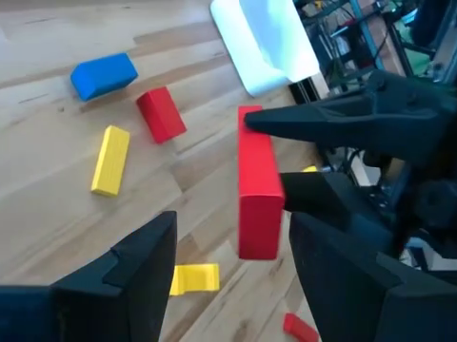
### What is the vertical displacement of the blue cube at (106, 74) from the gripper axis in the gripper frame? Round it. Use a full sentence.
In the end effector frame, the vertical misalignment between the approach axis and the blue cube at (106, 74) is 4 cm up.

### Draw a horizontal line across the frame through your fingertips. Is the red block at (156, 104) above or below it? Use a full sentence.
The red block at (156, 104) appears above the fingertips in the frame.

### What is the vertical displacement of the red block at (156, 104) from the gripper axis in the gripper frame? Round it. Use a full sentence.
In the end effector frame, the vertical misalignment between the approach axis and the red block at (156, 104) is 1 cm up.

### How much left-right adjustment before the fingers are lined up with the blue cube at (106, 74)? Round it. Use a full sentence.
To be in line with the blue cube at (106, 74), the fingertips should slide 12 cm left.

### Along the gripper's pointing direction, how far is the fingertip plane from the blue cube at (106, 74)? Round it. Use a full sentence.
To be level with the blue cube at (106, 74), the gripper must still advance 24 cm.

